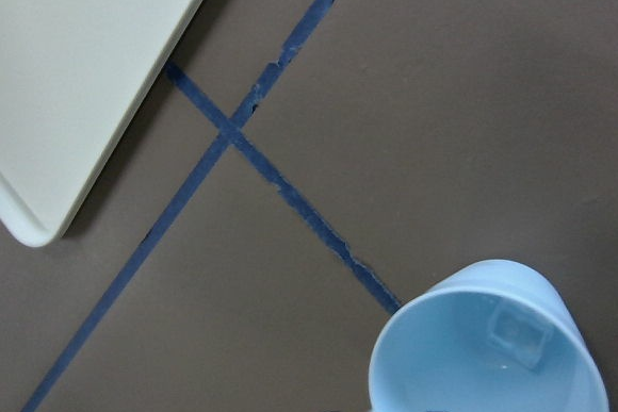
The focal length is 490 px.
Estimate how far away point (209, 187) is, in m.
0.298
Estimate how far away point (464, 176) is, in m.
0.239
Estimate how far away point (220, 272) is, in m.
0.299
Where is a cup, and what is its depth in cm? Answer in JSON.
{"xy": [486, 350], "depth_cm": 22.9}
